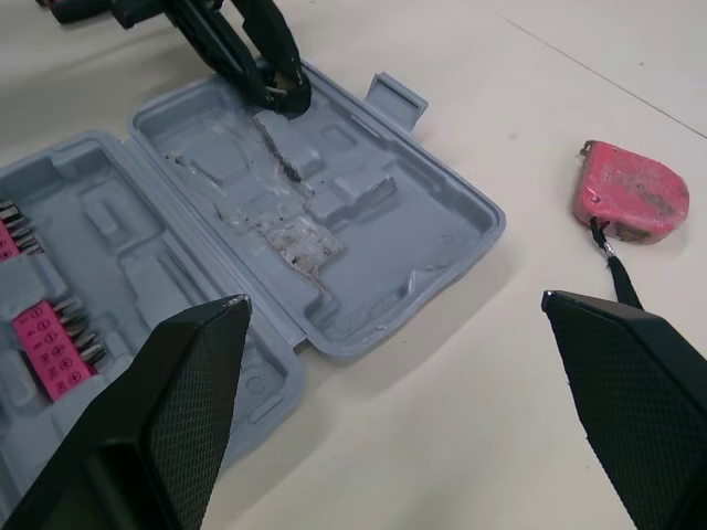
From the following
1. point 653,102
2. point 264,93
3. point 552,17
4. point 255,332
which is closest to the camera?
point 255,332

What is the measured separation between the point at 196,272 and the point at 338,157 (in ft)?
0.349

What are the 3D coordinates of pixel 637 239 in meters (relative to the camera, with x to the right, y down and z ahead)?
(0.156, -0.014, 0.238)

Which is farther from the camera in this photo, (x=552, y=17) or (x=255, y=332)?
(x=552, y=17)

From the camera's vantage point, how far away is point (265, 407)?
0.163 metres

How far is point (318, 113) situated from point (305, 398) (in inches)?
7.00

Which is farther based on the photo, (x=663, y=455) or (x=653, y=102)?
(x=653, y=102)

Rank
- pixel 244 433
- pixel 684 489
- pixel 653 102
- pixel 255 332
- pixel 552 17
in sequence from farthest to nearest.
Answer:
pixel 552 17
pixel 653 102
pixel 255 332
pixel 244 433
pixel 684 489

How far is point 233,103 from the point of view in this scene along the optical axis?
280mm

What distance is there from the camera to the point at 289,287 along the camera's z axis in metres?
0.199

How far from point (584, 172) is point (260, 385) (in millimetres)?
213

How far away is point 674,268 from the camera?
0.230 metres

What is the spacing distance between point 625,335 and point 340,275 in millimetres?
150

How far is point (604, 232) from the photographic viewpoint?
9.52 inches

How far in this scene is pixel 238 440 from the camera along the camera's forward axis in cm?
15.6

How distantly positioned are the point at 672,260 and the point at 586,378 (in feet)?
0.641

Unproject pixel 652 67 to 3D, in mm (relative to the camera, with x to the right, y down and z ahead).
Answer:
(230, -152, 335)

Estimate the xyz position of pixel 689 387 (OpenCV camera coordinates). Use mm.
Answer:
(47, 17, 61)

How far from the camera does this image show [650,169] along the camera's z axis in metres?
0.250

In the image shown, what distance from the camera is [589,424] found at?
0.085 meters

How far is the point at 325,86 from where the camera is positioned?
278 millimetres

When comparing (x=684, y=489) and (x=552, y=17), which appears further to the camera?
(x=552, y=17)

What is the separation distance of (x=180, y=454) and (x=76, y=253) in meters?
0.190
